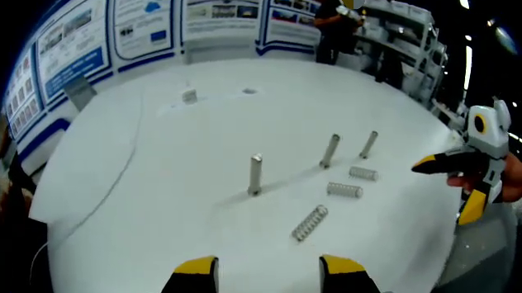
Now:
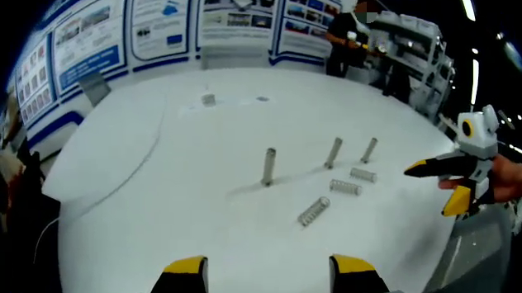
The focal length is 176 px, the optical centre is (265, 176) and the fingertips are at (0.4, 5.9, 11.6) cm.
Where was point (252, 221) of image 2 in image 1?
[239, 239]
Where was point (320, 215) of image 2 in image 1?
[317, 226]
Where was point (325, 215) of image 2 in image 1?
[323, 226]
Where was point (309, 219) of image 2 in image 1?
[305, 234]
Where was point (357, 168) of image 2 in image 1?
[356, 167]
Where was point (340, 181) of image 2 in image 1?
[339, 184]
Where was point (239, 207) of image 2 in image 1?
[225, 223]
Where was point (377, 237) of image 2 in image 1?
[380, 245]
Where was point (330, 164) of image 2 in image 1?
[327, 163]
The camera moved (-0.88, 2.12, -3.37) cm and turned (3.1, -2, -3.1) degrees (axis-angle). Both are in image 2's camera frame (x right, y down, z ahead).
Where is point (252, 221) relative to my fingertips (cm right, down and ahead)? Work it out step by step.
Match in image 1: (239, 239)
Lens distortion: too large to triangulate
Estimated depth ≈ 20.9 cm
Right of the camera ≈ -1.6 cm
Down from the camera ≈ 5.5 cm
Offset = (right, down, depth) - fingertips = (-1.6, 5.5, 20.9) - (0.4, 5.9, 11.6) = (-2.0, -0.4, 9.3) cm
Between the fingers? no
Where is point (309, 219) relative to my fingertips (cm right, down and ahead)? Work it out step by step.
Match in image 1: (305, 234)
Lens distortion: small
With the camera's turn undone = (305, 234) rotated by (-3.1, 2, 3.1) degrees = (309, 248)
Disparity in y = 248 - 219 = 29 px
Pixels from centre = 248 - 176 = 72 px
Depth = (focal length · move down - pixels from centre · move ahead) / disparity = (176 · 2.12 - 72 · (-3.37)) / 29 = (373.12 - (-242.64)) / 29 = 615.76 / 29 = 21.2 cm
Right of the camera ≈ 5.5 cm
Down from the camera ≈ 5.5 cm
Offset = (right, down, depth) - fingertips = (5.5, 5.5, 21.2) - (0.4, 5.9, 11.6) = (5.1, -0.4, 9.6) cm
Between the fingers? no
